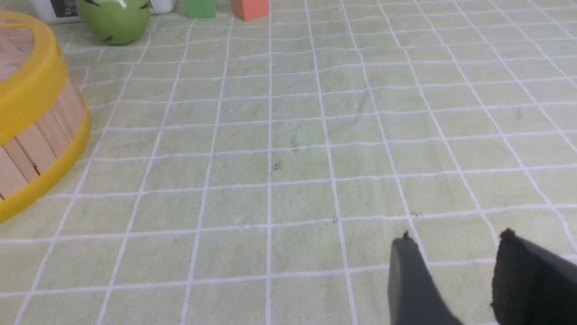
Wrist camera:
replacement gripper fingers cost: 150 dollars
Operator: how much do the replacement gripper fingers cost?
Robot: they cost 150 dollars.
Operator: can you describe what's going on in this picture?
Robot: it's a close view of a pale tiled surface with light grout lines, mostly bare. there's a round wooden-looking thing with a yellow rim at the left, and a rounded green object plus small green and reddish blocky things along the top edge. dark gripper fingers poke in at the bottom right.
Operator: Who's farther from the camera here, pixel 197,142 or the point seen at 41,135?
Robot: Pixel 197,142.
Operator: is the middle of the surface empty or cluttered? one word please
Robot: empty
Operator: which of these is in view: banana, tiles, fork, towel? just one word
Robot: tiles
